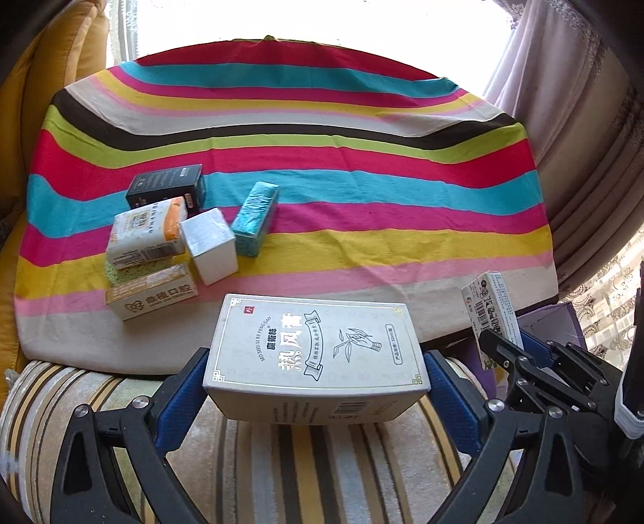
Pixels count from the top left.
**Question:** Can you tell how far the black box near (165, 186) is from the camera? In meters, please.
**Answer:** 0.199 meters

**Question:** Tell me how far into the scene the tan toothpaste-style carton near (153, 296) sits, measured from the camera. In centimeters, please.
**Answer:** 16.3 centimeters

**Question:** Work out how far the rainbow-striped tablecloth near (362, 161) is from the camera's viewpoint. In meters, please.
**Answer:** 0.331 meters

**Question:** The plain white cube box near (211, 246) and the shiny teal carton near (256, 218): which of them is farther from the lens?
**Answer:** the shiny teal carton

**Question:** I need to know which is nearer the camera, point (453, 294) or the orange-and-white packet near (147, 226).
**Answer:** the orange-and-white packet near (147, 226)

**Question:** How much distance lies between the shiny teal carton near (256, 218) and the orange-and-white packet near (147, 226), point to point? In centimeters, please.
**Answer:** 9.5 centimeters

